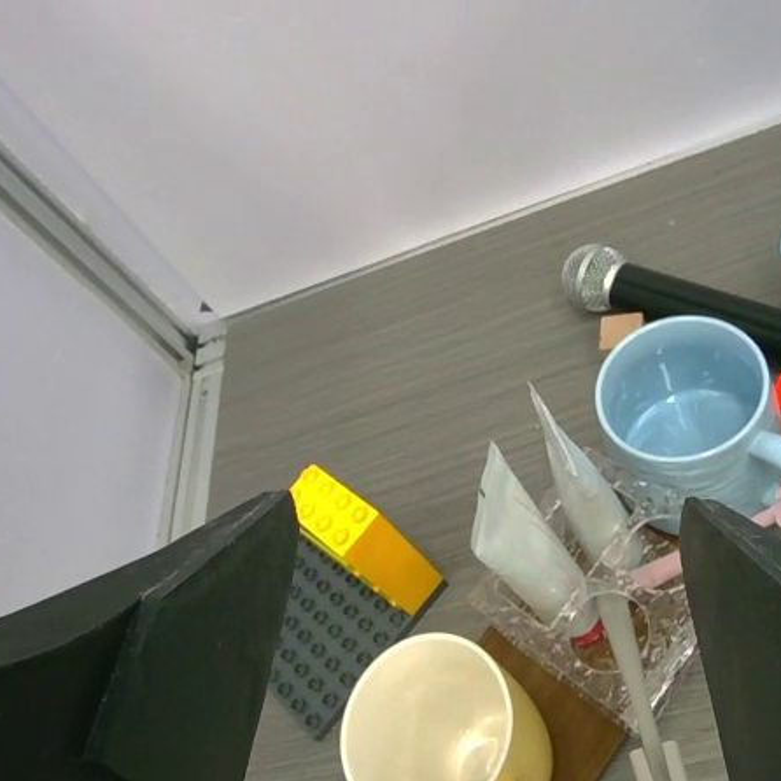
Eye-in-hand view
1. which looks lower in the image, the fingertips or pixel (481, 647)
Pixel (481, 647)
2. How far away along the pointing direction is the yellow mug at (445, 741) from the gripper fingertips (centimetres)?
4.5 cm
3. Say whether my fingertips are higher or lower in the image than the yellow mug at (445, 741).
Higher
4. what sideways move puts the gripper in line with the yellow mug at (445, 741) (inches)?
Left 1.0 in
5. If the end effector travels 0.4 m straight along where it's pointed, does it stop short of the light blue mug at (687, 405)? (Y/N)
N
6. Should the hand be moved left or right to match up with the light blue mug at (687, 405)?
Right
